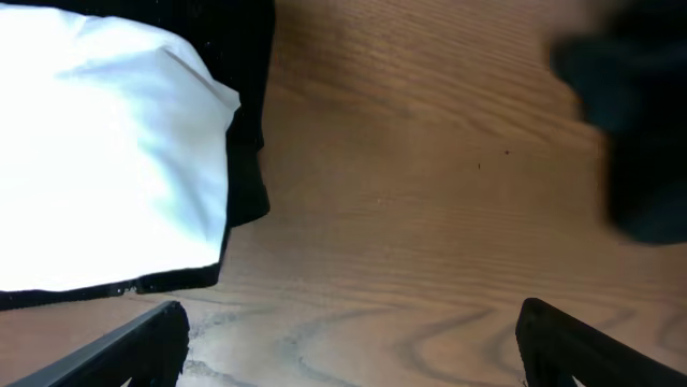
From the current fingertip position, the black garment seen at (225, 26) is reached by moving 89 millimeters left, 71 millimeters up and 215 millimeters forward.
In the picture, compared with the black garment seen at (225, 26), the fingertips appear lower.
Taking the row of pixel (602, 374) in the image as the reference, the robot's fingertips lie above it.
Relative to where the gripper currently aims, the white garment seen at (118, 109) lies 117 millimeters left and 33 millimeters up.
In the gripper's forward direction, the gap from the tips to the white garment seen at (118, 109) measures 109 millimeters.
